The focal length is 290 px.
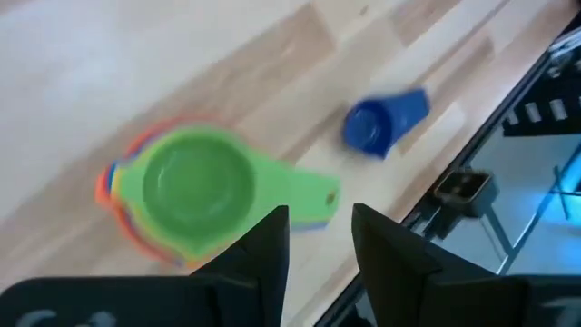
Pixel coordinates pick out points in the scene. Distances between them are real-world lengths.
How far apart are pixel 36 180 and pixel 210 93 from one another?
0.403 feet

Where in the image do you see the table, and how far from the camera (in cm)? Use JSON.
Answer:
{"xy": [136, 74], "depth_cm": 20.1}

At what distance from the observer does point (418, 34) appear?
32.2cm

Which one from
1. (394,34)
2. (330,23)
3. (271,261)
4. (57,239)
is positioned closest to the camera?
(271,261)

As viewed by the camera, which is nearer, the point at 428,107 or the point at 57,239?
the point at 57,239

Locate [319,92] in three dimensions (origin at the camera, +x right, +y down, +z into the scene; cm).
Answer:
(2.4, -6.7, 26.7)

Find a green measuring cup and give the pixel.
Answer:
(201,185)

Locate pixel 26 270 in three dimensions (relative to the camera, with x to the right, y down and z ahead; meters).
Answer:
(-0.162, 0.063, 0.177)

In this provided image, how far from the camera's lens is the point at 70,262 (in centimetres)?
18.6

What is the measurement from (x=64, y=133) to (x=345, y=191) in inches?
8.76

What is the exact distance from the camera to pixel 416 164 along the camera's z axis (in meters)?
0.32

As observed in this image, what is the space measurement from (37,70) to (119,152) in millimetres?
65

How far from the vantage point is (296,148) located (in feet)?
0.84

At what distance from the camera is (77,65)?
7.34 inches

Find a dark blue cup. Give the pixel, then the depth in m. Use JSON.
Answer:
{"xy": [381, 123], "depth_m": 0.281}

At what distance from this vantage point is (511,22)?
15.77 inches

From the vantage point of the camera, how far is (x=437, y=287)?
0.05 m

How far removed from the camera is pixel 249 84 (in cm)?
23.7

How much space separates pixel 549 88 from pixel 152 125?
2.366ft

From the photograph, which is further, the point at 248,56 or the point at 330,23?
the point at 330,23
